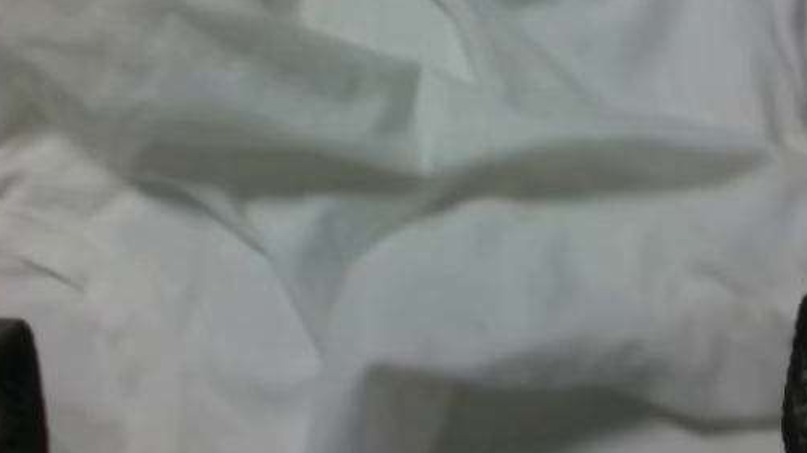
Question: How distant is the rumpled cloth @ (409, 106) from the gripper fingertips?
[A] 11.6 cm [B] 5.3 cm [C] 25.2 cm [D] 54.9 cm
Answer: C

